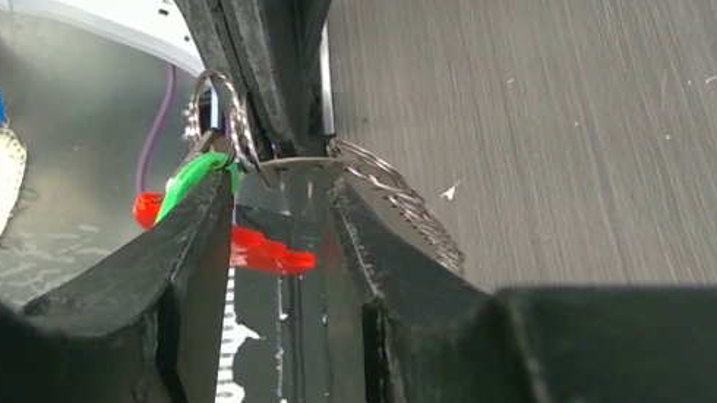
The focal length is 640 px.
Query: Is the green tag to your left, gripper-wise?
Result: yes
Query: Give me the range from the camera to the green tag.
Result: 14.7 centimetres
